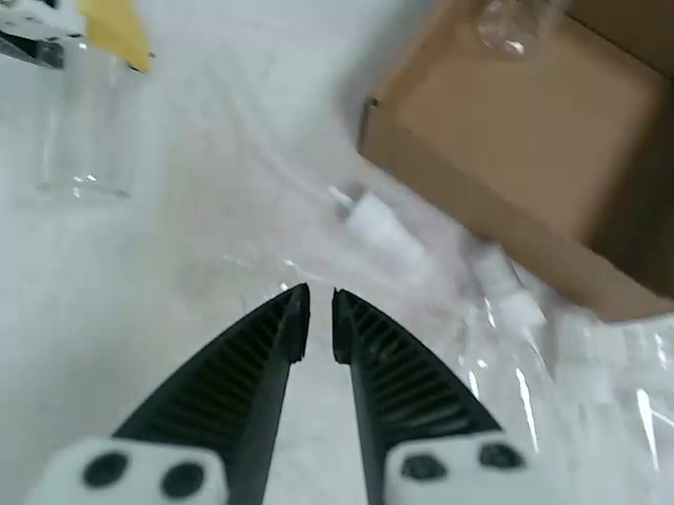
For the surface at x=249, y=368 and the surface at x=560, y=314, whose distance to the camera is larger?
The surface at x=560, y=314
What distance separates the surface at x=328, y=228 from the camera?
Approximately 255 millimeters
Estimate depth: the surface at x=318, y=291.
Approximately 246 millimeters
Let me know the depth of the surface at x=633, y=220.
Approximately 273 millimeters
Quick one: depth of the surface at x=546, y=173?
Approximately 278 millimeters
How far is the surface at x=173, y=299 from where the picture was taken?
Approximately 237 millimeters
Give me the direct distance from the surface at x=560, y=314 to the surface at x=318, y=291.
Approximately 128 millimeters
